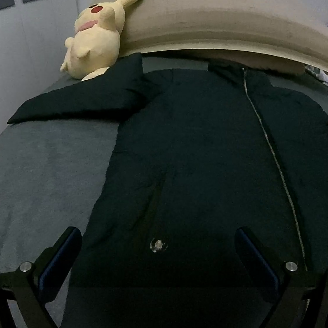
> Farther one, point (205,131) or the dark navy padded zip-up jacket at (216,166)?
Point (205,131).
> Please report the distance between the lens and point (144,214). No need to be exact.
0.17m.
> dist point (32,83) to the dark navy padded zip-up jacket at (216,166)? No need to be exact.
1.50m.
> How far is point (83,281) from me, looking through this camera? No need to be exact.
0.13m.
> Distance to point (32,83) exceeds distance to point (239,171) by how much? No need to be exact.
0.82m.
